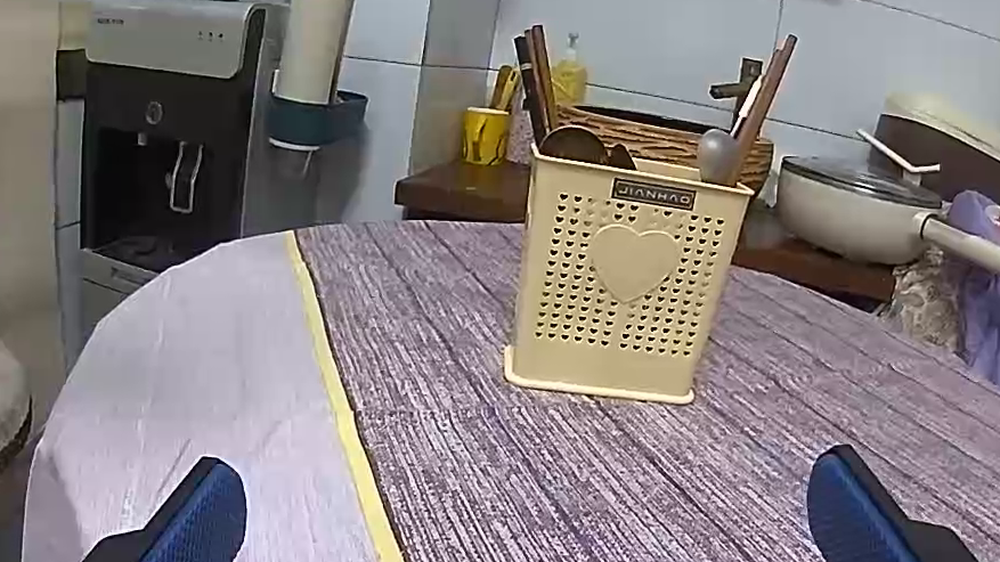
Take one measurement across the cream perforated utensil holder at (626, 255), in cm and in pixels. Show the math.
Actual size ≈ 13.1 cm
Opposite edges: (522, 263), (721, 292)
Size in pixels = sqrt((721 - 522)^2 + (292 - 263)^2) = 201 px
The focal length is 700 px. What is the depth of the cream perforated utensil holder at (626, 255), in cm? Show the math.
Depth = focal length * actual size / size in pixels = 700 * 13.1 / 201 = 45.6 cm
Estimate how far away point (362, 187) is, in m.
1.153
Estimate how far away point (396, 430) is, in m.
0.380
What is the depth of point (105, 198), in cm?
95.5
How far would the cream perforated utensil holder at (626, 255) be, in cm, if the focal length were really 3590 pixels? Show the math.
Depth = focal length * actual size / size in pixels = 3590 * 13.1 / 201 = 234.0 cm
